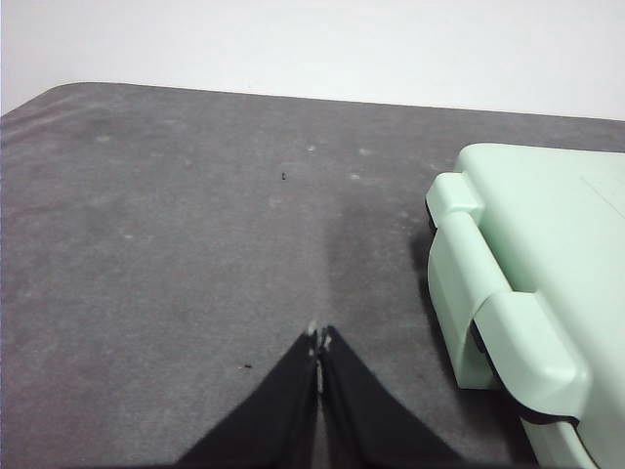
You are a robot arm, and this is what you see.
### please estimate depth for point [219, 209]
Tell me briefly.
The image puts point [219, 209] at a depth of 0.394 m.

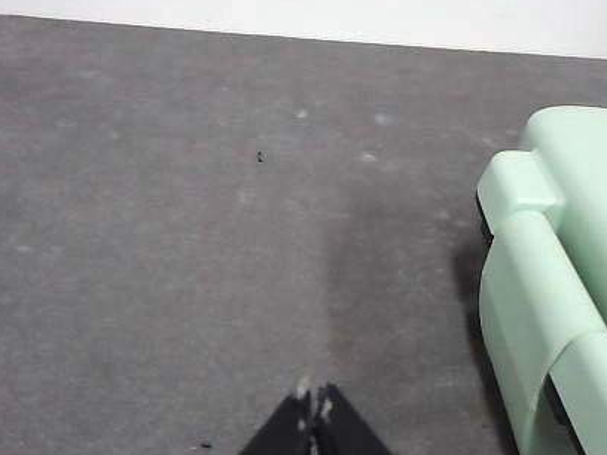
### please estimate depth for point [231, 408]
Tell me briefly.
The image puts point [231, 408] at a depth of 0.270 m.

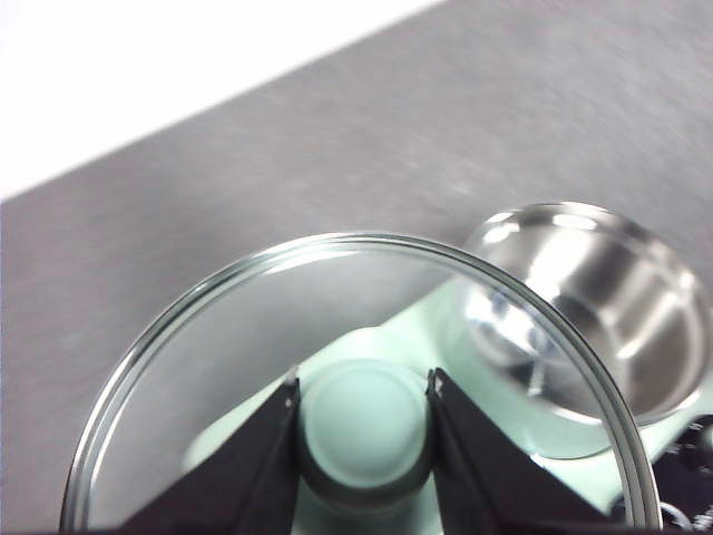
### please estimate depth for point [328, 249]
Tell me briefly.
The image puts point [328, 249] at a depth of 0.175 m.

